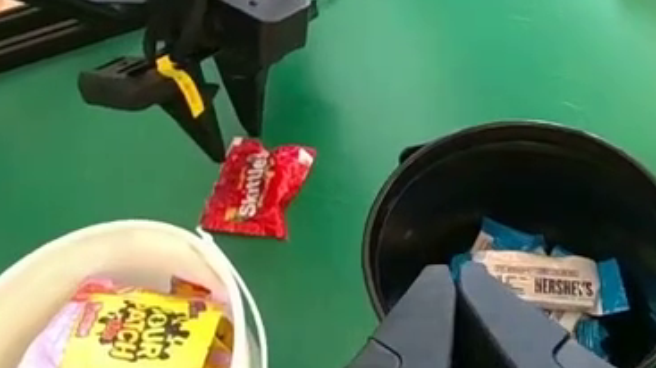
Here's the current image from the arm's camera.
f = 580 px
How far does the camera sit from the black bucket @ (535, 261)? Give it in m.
0.305 meters
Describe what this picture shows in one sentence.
Robot grippers are positioned around a green surface with a red Skittles packet, a white bucket of candy and a black bucket holding Hershey's bars.
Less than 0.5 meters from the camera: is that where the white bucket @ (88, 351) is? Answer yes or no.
yes
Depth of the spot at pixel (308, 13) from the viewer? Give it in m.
0.388 meters
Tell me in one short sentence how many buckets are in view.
There are two buckets in view.
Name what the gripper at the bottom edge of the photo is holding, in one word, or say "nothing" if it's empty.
Nothing
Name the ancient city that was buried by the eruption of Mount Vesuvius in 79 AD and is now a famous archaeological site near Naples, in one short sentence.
The city was Pompeii.
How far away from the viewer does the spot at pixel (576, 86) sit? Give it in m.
0.446 meters
